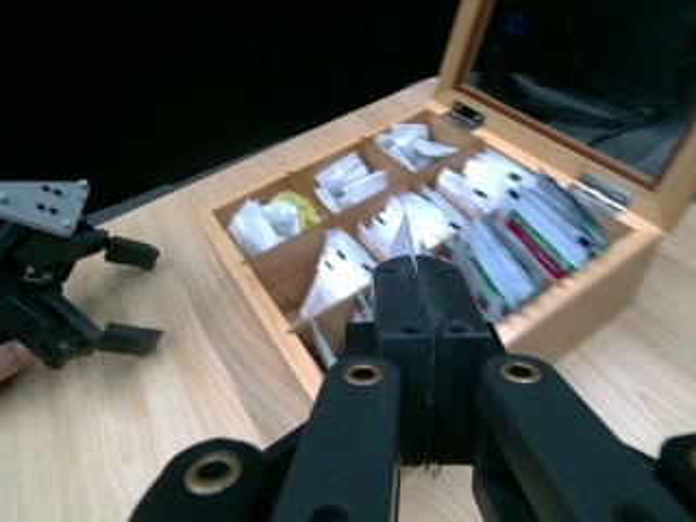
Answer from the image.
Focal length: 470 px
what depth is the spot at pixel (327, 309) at 11 inches
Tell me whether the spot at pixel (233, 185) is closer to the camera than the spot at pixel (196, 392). nope
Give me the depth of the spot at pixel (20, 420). 14 inches
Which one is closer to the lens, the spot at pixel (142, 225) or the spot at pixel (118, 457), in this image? the spot at pixel (118, 457)
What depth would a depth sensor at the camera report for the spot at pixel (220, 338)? 15 inches
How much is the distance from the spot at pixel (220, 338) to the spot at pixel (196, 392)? 2 inches
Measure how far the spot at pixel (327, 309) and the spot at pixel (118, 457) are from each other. 7 inches
